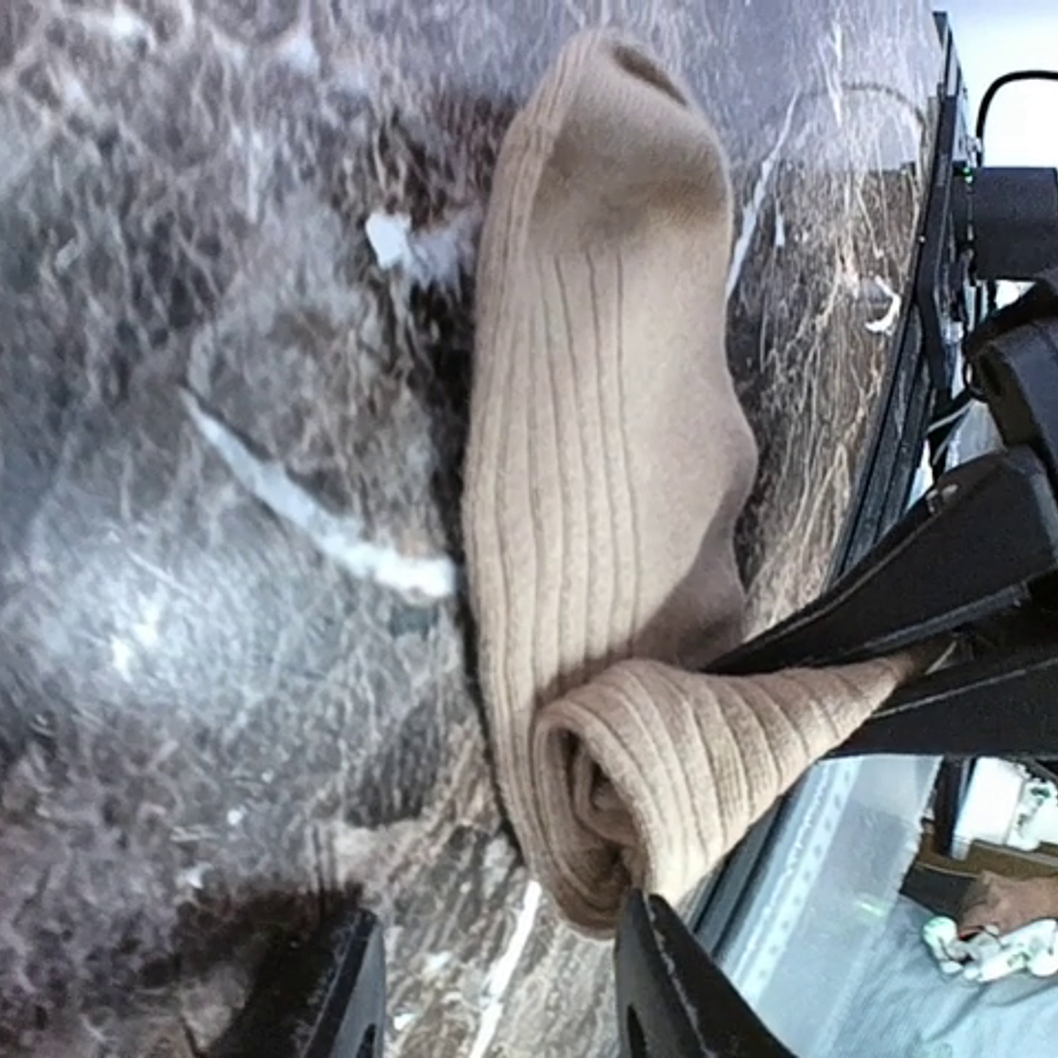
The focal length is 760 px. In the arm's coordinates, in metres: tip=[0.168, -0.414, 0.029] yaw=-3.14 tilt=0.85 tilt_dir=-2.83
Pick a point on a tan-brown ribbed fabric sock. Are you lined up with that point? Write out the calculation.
Tan-brown ribbed fabric sock: at (611, 452)
Where the gripper would land if it went straight down: (418, 886)
Error right in the picture ~ 0.036 m
Error up in the picture ~ 0.061 m
Picture right, in the arm's axes = (cos(yaw), sin(yaw)) = (cos(-3.14), sin(-3.14)) = (-1.000, -0.002)
Picture up, in the arm's axes = (-sin(yaw), cos(yaw)) = (0.002, -1.000)
Move = error right * picture right + error up * picture up = 0.036 * (-1.000, -0.002) + 0.061 * (0.002, -1.000) = (-0.036, -0.061) m
Goal = tip + move = (0.168, -0.414) + (-0.036, -0.061) = (0.132, -0.475) m
Length of the move = sqrt((-0.036)**2 + (-0.061)**2) = 0.071 m
Lined up (within 0.02 m)? 0.071 >= 0.02, so no
